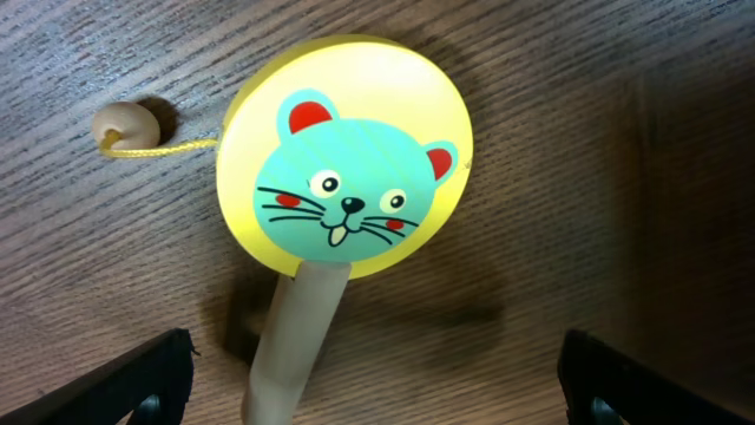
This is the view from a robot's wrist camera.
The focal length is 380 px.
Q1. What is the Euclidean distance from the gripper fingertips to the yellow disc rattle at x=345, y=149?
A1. 5.3 cm.

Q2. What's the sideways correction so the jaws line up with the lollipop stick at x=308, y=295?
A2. Left by 1.5 cm.

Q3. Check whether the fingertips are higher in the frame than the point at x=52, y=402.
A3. Yes.

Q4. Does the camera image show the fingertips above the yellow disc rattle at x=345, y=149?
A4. No.

